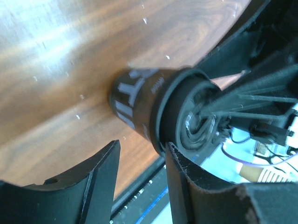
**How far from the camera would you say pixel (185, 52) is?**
approx. 29.3cm

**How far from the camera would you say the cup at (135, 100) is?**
approx. 16.7cm

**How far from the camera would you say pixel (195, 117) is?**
approx. 15.6cm

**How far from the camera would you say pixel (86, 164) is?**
approx. 9.2cm

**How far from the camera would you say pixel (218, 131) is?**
approx. 47.8cm

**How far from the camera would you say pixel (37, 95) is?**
approx. 16.2cm

